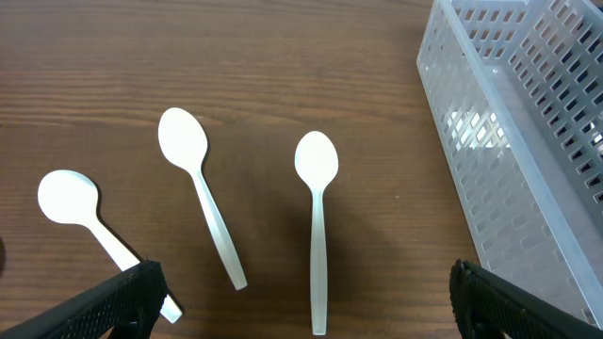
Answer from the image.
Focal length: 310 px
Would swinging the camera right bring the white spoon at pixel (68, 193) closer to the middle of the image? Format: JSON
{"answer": "no"}

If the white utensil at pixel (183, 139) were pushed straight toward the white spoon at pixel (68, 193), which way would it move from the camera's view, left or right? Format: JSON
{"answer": "left"}

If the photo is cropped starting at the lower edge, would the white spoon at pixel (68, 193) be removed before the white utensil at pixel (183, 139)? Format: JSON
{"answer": "yes"}

